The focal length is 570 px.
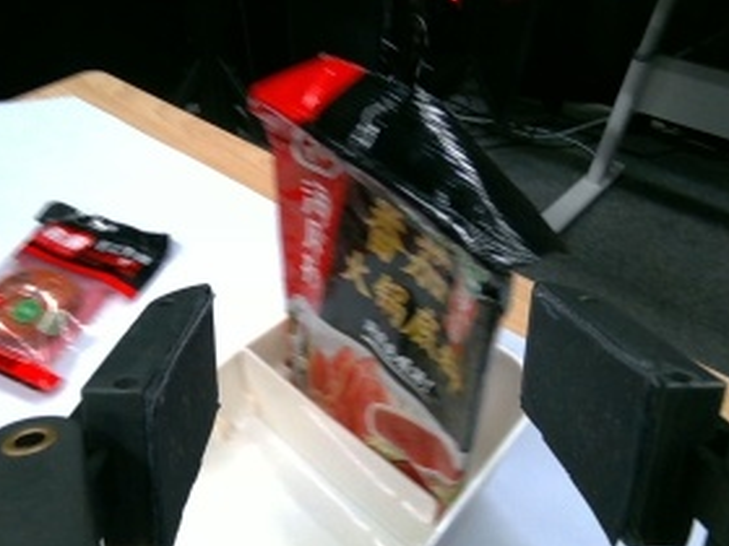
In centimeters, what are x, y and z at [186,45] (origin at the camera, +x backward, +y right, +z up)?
(-155.0, -49.8, 63.5)

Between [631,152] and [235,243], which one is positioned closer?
[235,243]

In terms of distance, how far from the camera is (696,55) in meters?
1.593

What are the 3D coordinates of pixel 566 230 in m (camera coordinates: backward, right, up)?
(-1.559, 0.536, 0.115)

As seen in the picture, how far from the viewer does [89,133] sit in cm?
55.5

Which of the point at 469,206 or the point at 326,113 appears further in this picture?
the point at 326,113

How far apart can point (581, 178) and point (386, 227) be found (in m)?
1.690

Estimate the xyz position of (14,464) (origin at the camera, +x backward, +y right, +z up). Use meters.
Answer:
(-0.057, -0.037, -0.020)

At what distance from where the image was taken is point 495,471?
320 mm

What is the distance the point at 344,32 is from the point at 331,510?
60.49 inches

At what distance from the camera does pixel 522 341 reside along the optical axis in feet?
1.296

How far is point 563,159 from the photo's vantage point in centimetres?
180.6

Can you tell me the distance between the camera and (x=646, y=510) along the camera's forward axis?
0.073 m

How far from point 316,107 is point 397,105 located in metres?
0.032

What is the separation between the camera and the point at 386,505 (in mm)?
264

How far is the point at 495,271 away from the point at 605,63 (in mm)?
1999

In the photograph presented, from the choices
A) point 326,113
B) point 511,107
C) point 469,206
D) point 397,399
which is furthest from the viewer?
point 511,107

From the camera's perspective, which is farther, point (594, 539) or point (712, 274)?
point (712, 274)

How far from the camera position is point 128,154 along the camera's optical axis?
1.744 ft

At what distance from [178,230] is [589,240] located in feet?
4.304

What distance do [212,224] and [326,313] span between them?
0.238 m

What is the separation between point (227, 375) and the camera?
300 millimetres

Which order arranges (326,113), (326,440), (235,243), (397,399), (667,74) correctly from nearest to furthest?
1. (326,113)
2. (397,399)
3. (326,440)
4. (235,243)
5. (667,74)
